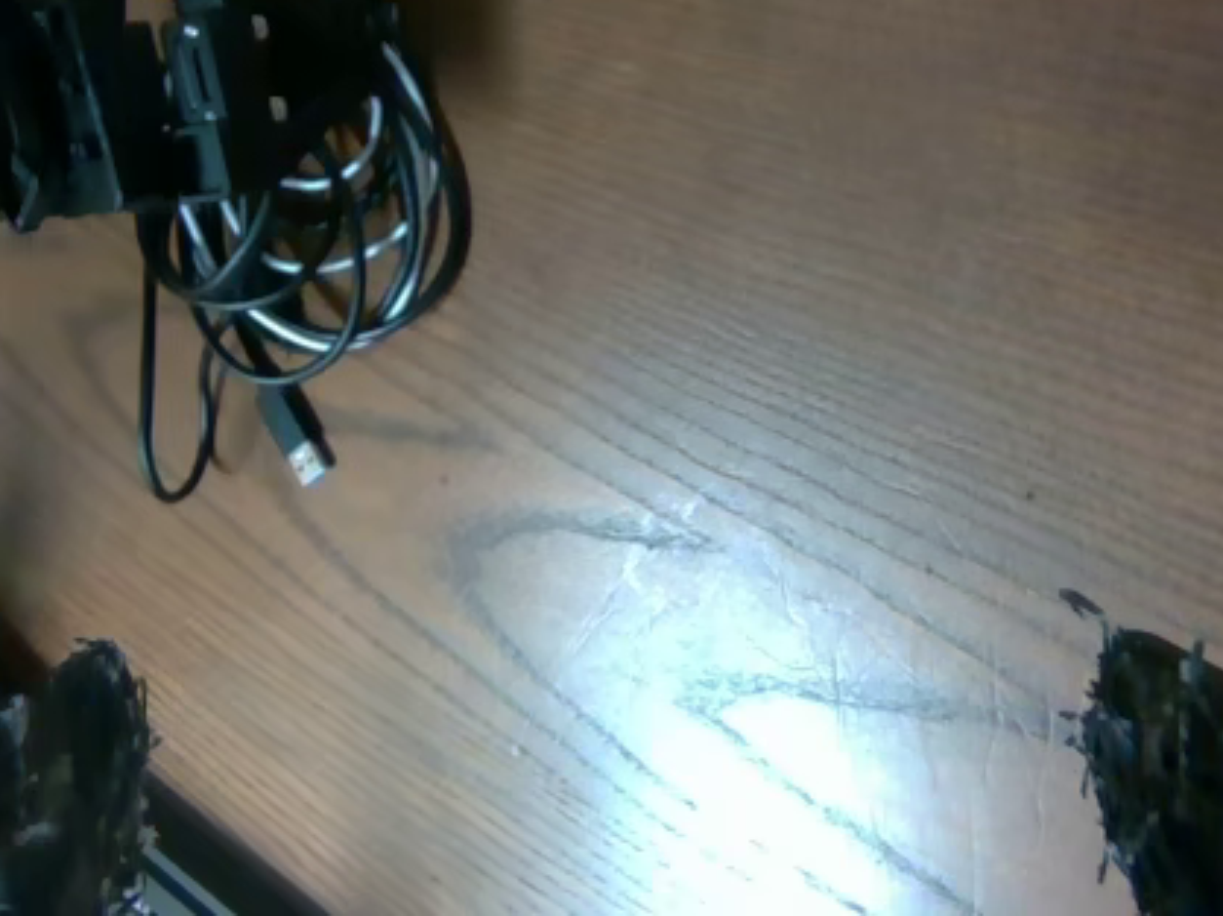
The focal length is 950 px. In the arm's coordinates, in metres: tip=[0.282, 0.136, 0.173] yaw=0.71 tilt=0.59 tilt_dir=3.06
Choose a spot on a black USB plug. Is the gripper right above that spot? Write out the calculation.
Black USB plug: pixel (291, 417)
Where the gripper would land: (883, 501)
Offset right in the image: about -0.203 m
Offset up in the image: about 0.017 m
Image right, in the arm's axes = (cos(yaw), sin(yaw)) = (cos(0.71), sin(0.71)) = (0.758, 0.652)
Image up, in the arm's axes = (-sin(yaw), cos(yaw)) = (-0.652, 0.758)
Move = offset right * image right + offset up * image up = -0.203 * (0.758, 0.652) + 0.017 * (-0.652, 0.758) = (-0.165, -0.119) m
New position = tip + move = (0.282, 0.136) + (-0.165, -0.119) = (0.117, 0.017) m
Length of the move = sqrt((-0.165)^2 + (-0.119)^2) = 0.203 m
Lined up (within 0.02 m)? 0.203 >= 0.02, so no
